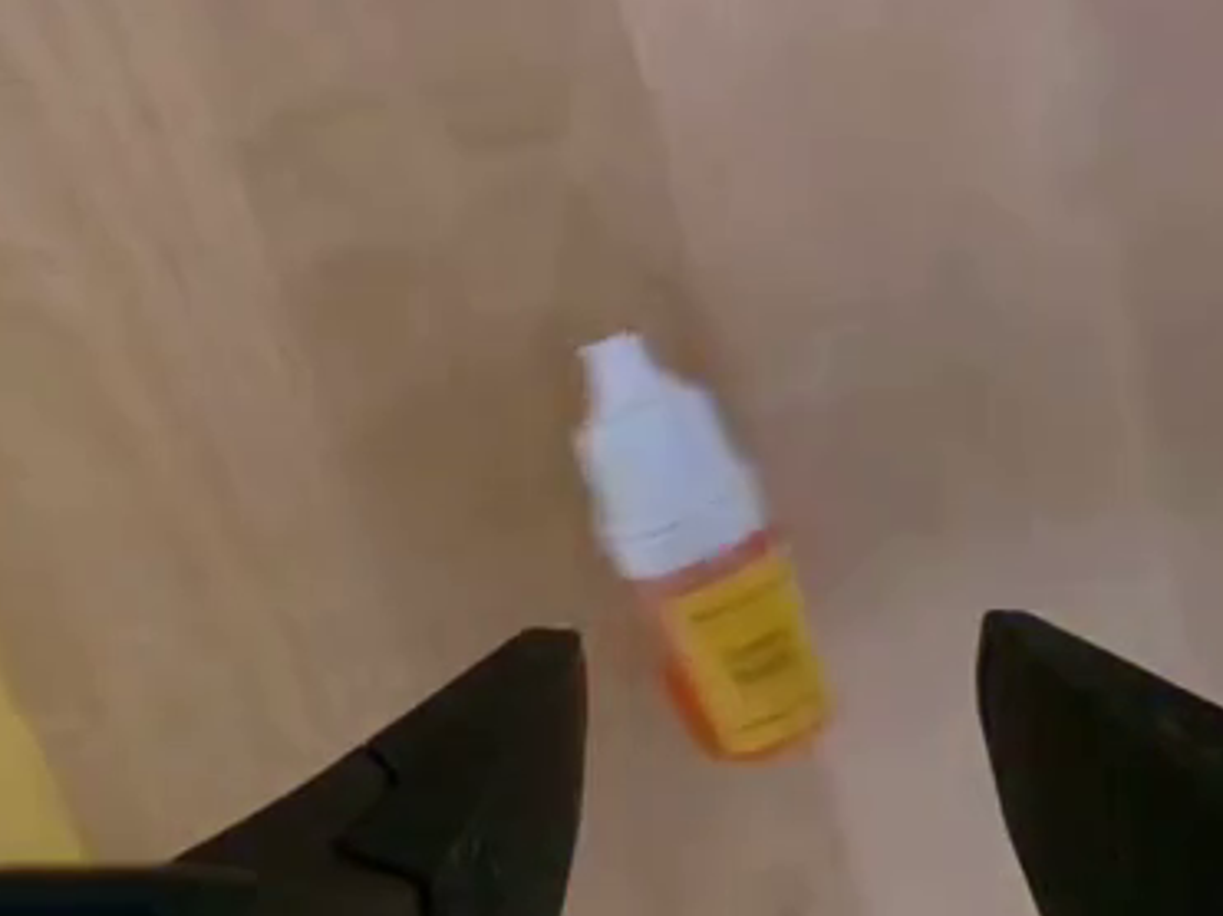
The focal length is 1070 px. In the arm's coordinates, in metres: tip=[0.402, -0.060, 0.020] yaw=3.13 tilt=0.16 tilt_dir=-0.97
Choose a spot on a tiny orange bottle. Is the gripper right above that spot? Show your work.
Tiny orange bottle: pixel (690, 542)
Spot straight below the gripper: (787, 635)
Error right in the picture ≈ -0.010 m
Error up in the picture ≈ 0.010 m
Picture right, in the arm's axes = (cos(yaw), sin(yaw)) = (cos(3.13), sin(3.13)) = (-1.000, 0.012)
Picture up, in the arm's axes = (-sin(yaw), cos(yaw)) = (-0.012, -1.000)
Move = error right · picture right + error up · picture up = -0.010 · (-1.000, 0.012) + 0.010 · (-0.012, -1.000) = (0.010, -0.010) m
Target = tip + move = (0.402, -0.060) + (0.010, -0.010) = (0.412, -0.070) m
Length of the move = √(0.010² + (-0.010)²) = 0.014 m
Lined up (within 0.02 m)? 0.014 < 0.02, so yes
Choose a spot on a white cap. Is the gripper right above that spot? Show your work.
White cap: pixel (667, 476)
Spot straight below the gripper: (787, 635)
Error right in the picture ≈ -0.013 m
Error up in the picture ≈ 0.017 m
Picture right, in the arm's axes = (cos(yaw), sin(yaw)) = (cos(3.13), sin(3.13)) = (-1.000, 0.012)
Picture up, in the arm's axes = (-sin(yaw), cos(yaw)) = (-0.012, -1.000)
Move = error right · picture right + error up · picture up = -0.013 · (-1.000, 0.012) + 0.017 · (-0.012, -1.000) = (0.013, -0.017) m
Target = tip + move = (0.402, -0.060) + (0.013, -0.017) = (0.415, -0.077) m
Length of the move = √(0.013² + (-0.017)²) = 0.021 m
Lined up (within 0.02 m)? 0.021 ≥ 0.02, so no
